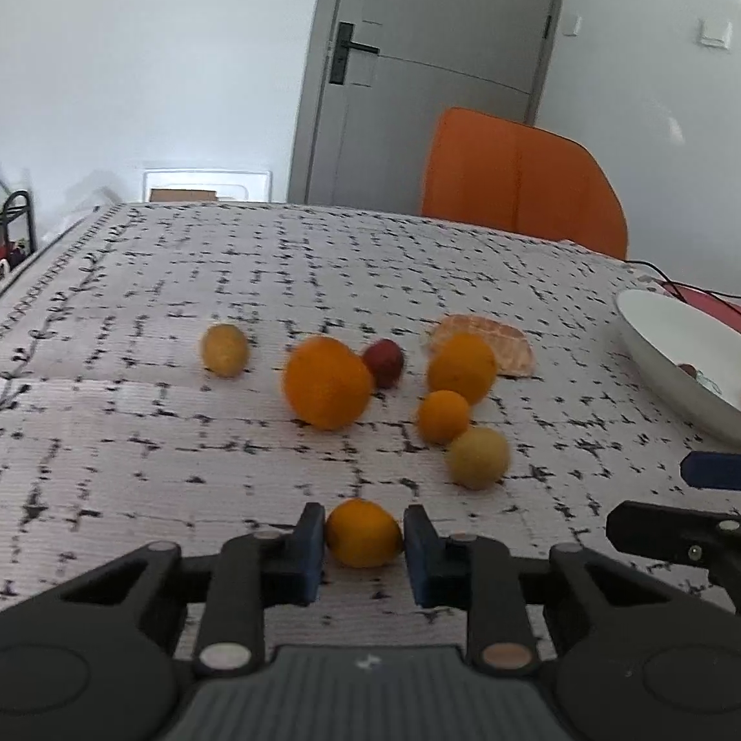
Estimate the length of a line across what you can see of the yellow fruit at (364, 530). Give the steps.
Actual size ≈ 2.2 cm
Edges: (364, 500), (364, 567)
Size in pixels = 567 - 500 = 67 px
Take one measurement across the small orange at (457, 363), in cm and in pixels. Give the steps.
Actual size ≈ 3.3 cm
Edges: (435, 356), (495, 377)
Size in pixels = sqrt((495 - 435)^2 + (377 - 356)^2) = 64 px
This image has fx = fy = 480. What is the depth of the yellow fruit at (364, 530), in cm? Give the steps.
Distance = focal length * actual size / size in pixels = 480 * 2.2 / 67 = 15.8 cm
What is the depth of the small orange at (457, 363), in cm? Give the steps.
Distance = focal length * actual size / size in pixels = 480 * 3.3 / 64 = 24.8 cm
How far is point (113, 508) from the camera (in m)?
0.159
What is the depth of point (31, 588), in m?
0.122
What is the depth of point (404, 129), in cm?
154.3
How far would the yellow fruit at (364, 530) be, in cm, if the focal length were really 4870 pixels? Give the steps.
Distance = focal length * actual size / size in pixels = 4870 * 2.2 / 67 = 159.9 cm
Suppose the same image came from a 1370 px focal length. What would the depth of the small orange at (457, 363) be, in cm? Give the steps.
Distance = focal length * actual size / size in pixels = 1370 * 3.3 / 64 = 70.6 cm
